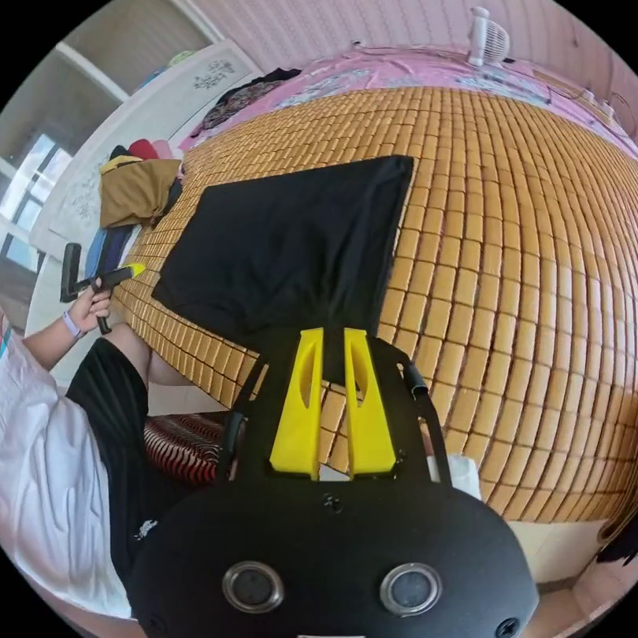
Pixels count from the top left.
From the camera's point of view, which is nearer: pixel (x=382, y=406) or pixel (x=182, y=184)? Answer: pixel (x=382, y=406)
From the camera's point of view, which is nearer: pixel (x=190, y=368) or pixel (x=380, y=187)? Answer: pixel (x=380, y=187)
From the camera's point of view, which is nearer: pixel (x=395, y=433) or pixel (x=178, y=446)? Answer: pixel (x=395, y=433)
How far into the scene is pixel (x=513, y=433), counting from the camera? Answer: 134 mm
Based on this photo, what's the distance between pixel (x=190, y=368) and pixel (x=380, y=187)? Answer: 380 mm
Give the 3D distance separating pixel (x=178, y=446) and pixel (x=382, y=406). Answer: 429 mm
